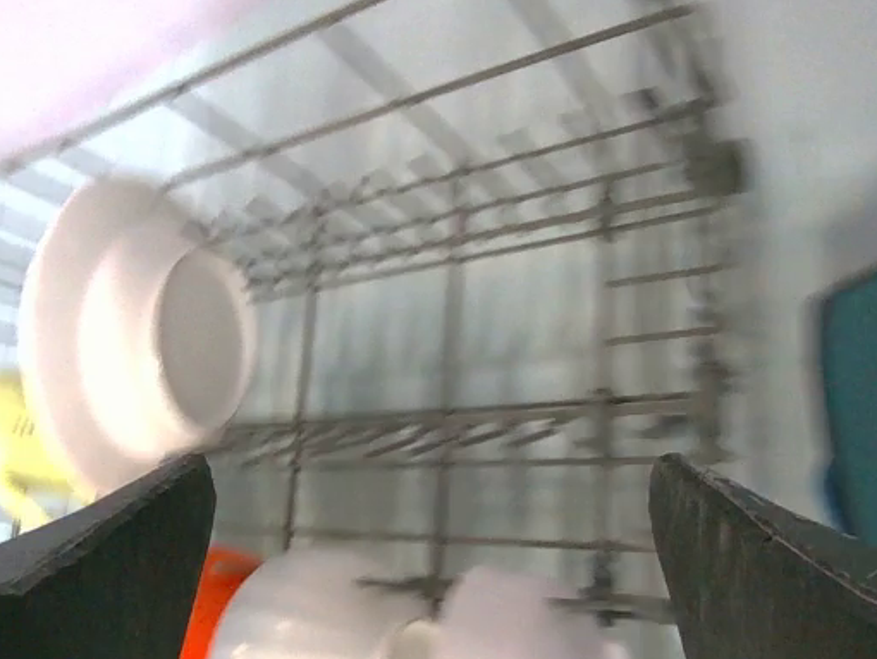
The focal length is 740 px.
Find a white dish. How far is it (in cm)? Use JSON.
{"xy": [138, 320], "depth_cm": 35.8}
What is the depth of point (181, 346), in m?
0.380
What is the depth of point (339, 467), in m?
0.471
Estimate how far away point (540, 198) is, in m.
0.438
